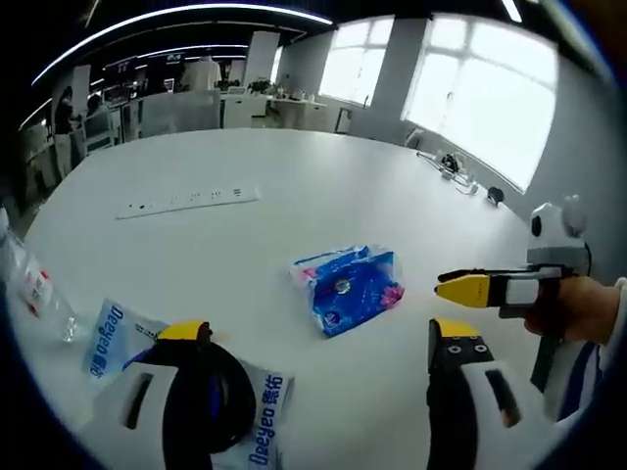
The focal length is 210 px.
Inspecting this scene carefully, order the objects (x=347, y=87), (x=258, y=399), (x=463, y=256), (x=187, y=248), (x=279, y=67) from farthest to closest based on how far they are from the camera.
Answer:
(x=279, y=67) > (x=347, y=87) > (x=463, y=256) > (x=187, y=248) > (x=258, y=399)

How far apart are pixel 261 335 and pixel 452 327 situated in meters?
0.171

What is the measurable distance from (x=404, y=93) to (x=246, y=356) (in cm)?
290.0

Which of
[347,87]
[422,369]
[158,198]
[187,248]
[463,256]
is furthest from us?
[347,87]

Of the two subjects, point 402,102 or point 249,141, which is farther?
point 402,102

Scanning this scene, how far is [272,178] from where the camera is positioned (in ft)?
1.451

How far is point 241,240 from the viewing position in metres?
0.280

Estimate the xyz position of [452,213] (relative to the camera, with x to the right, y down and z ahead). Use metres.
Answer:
(0.408, -0.058, 0.541)

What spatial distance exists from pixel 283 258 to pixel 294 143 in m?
0.553

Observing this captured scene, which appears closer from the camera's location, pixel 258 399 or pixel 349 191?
pixel 258 399

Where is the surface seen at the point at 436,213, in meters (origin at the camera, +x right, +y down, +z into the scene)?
(0.323, -0.052, 0.505)

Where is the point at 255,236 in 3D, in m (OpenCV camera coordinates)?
(-0.094, 0.005, 0.293)

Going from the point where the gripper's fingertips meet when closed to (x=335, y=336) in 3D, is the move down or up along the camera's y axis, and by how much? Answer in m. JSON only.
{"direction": "down", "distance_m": 0.060}

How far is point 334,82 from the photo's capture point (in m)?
3.248

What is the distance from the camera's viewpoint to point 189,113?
759mm

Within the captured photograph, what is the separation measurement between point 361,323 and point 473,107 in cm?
235.1

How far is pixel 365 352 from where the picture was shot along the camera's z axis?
0.191 meters

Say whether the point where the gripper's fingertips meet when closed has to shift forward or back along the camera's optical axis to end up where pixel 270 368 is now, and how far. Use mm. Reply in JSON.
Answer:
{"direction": "forward", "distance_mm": 35}

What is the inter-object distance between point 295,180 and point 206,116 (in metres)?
0.794

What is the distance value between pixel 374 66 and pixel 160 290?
11.815 feet

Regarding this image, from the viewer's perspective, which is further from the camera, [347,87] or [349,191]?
[347,87]

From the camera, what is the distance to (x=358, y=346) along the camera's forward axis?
0.195 meters

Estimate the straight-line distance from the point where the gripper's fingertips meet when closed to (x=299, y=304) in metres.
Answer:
0.107

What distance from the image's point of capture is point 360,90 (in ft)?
9.105

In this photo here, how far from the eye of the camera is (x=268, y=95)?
2.800 m

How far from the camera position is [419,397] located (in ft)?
0.490

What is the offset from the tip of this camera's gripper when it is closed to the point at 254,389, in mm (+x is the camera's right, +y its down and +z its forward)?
(-54, 85, 10)
